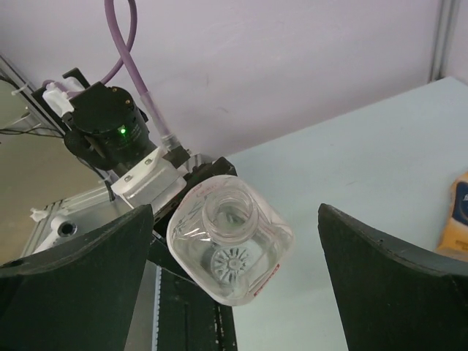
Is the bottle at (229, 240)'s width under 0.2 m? yes
